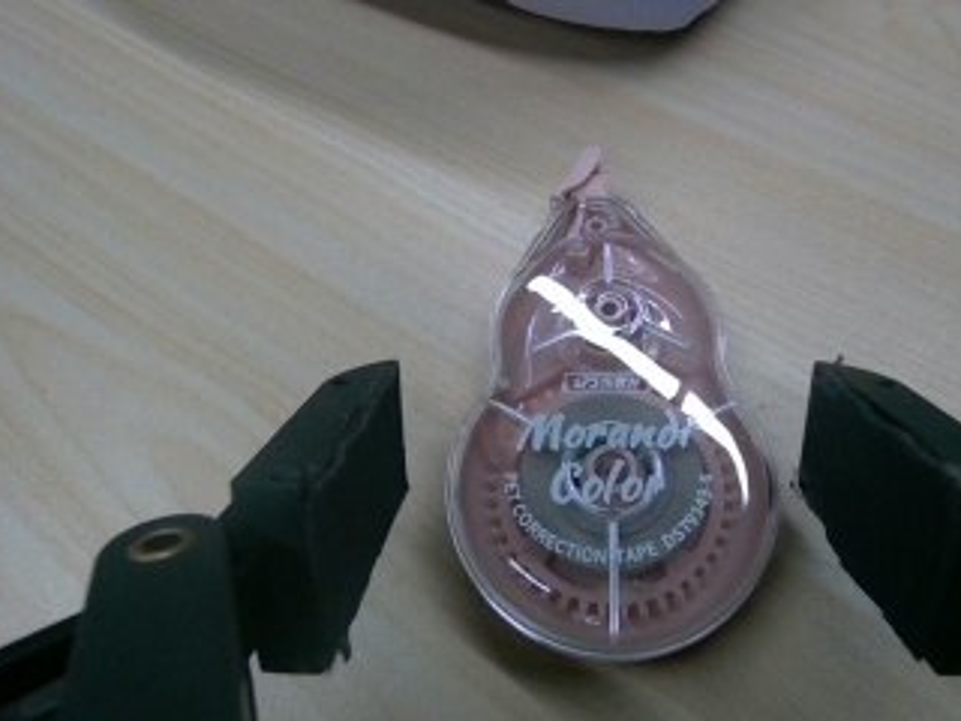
Length of the pink correction tape dispenser at (614, 500)? Answer in cm.
6.9 cm.
What gripper opening do I need for the pink correction tape dispenser at (614, 500)? Answer in cm.
4.6 cm.
